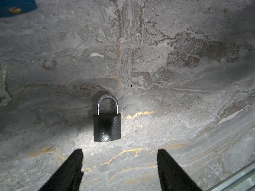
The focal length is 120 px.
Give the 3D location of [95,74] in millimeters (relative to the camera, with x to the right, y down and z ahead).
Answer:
(-38, -23, 137)

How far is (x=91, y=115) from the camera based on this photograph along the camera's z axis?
0.143m

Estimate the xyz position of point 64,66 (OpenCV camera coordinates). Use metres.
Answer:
(-0.069, -0.030, 0.127)

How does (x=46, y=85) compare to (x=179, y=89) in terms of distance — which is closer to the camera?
(x=46, y=85)

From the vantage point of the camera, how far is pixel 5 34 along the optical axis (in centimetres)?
10.9

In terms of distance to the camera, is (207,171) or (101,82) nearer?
(101,82)

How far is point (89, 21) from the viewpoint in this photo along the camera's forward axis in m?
0.127

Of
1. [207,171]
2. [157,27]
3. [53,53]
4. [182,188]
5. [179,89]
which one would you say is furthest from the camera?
[207,171]

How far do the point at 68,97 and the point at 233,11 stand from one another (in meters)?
0.249

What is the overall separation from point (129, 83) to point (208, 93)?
0.400 ft

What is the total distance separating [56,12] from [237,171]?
13.54 inches

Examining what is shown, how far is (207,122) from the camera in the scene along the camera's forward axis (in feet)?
0.624

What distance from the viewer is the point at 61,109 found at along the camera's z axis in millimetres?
133

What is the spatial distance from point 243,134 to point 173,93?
14.8cm

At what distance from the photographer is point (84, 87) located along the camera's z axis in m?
0.136

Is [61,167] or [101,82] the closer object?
[61,167]

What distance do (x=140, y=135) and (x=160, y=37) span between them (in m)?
0.120

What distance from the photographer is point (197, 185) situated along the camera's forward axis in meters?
0.065

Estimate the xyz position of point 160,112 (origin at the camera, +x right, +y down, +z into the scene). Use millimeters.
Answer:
(43, 20, 166)

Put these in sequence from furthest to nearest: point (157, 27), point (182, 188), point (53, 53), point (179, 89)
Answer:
point (179, 89), point (157, 27), point (53, 53), point (182, 188)

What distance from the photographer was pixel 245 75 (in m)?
0.197

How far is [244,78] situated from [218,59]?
0.058 m

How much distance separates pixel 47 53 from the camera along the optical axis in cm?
12.1
